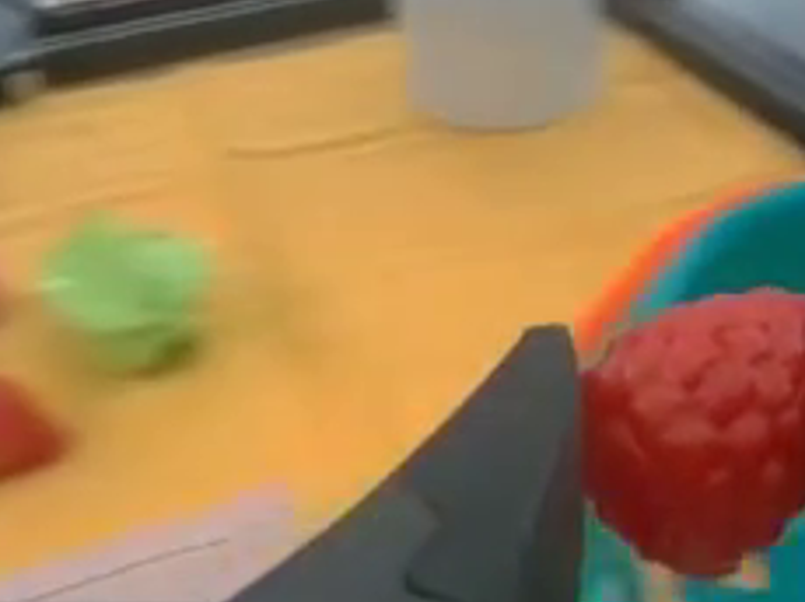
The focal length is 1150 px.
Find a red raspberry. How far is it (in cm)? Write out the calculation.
Position in the image: (705, 428)
Endpoints: (705, 299), (705, 575)
Apparent size = 575 - 299 = 276 px
Physical size ~ 2.4 cm
Distance = focal length * physical size / apparent size = 1150 * 2.4 / 276 = 10.0 cm
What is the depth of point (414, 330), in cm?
40.3
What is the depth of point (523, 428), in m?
0.08
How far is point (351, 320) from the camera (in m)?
0.41
